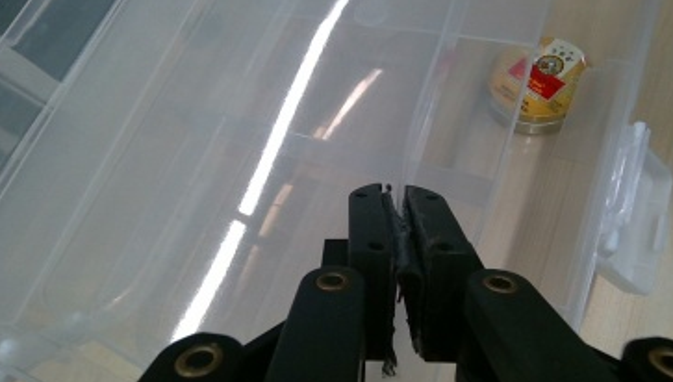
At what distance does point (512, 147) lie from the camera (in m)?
0.289

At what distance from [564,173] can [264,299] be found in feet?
0.732

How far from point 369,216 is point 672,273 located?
237mm

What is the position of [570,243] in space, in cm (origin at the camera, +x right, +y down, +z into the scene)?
(15.2, 3.4, 25.1)

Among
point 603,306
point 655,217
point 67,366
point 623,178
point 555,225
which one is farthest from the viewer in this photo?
point 67,366

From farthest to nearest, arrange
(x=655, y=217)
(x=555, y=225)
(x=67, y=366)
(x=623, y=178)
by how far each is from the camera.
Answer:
1. (x=67, y=366)
2. (x=555, y=225)
3. (x=655, y=217)
4. (x=623, y=178)

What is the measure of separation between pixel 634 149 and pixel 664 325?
0.393ft

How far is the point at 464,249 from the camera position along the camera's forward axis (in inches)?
3.16

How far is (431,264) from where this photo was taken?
7.9cm

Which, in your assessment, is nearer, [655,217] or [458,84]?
[655,217]

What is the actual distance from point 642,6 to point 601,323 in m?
0.250

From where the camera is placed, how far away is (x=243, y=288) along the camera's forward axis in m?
0.275

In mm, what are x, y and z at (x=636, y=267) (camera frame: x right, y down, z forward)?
(148, 38, 188)

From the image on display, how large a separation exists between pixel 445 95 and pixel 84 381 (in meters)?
0.327

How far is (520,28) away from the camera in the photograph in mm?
318

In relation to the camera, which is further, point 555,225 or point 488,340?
point 555,225

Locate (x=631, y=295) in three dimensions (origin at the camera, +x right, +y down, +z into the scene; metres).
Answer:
(0.177, 0.063, 0.229)

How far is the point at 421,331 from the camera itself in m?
0.082

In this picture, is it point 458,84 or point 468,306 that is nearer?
point 468,306

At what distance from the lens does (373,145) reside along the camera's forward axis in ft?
0.973

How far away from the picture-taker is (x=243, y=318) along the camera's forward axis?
0.872 ft

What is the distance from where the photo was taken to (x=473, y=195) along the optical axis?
27.6 centimetres
